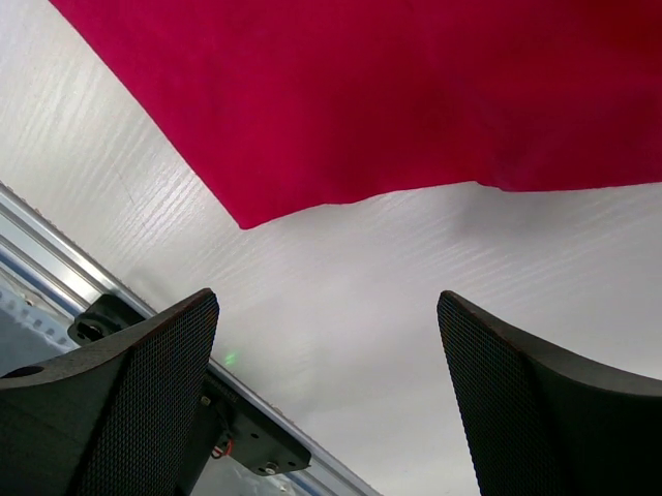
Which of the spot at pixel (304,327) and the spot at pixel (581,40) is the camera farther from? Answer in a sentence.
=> Depth comparison of the spot at pixel (304,327) and the spot at pixel (581,40): the farther is the spot at pixel (304,327).
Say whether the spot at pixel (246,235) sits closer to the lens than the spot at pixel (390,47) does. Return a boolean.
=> False
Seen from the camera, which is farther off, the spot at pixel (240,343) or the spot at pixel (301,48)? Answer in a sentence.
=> Given the spot at pixel (240,343) and the spot at pixel (301,48), the farther one from the lens is the spot at pixel (240,343).
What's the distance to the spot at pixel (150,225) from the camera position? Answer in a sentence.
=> The photo places the spot at pixel (150,225) at a depth of 214 mm.
